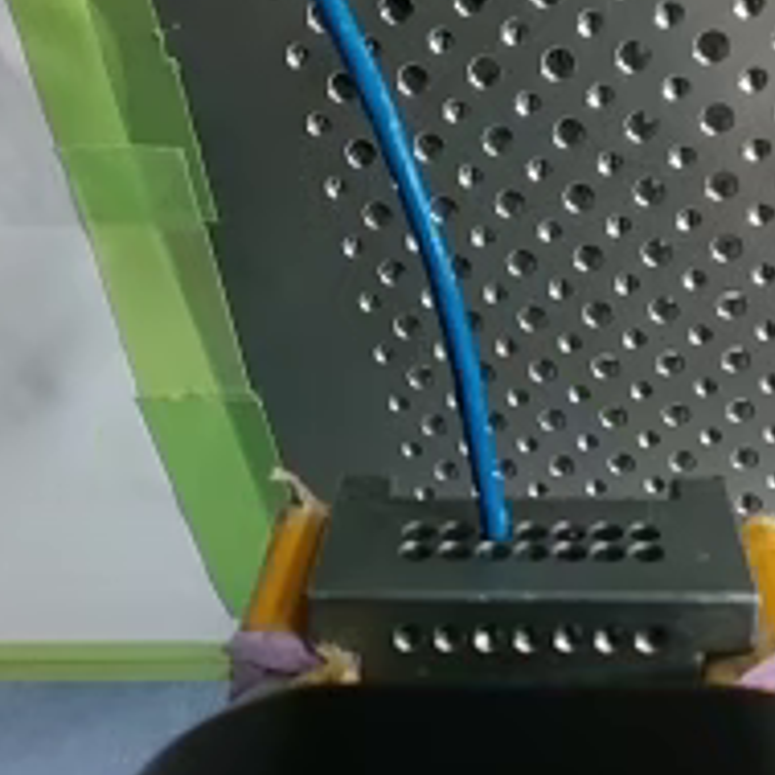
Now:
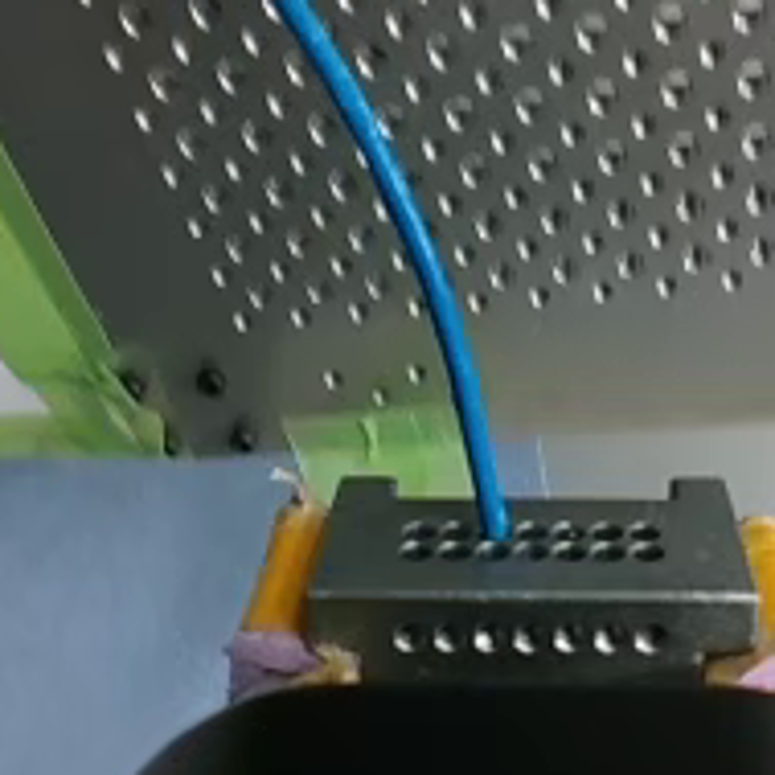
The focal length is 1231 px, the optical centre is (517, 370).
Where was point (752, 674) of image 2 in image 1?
on the gripper
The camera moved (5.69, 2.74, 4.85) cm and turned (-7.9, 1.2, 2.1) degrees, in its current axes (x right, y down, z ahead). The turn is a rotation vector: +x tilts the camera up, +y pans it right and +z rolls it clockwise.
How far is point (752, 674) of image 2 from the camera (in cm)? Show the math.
Same point in image 1: it moves with the camera, so can't triangulate
Depth ≈ 11.1 cm
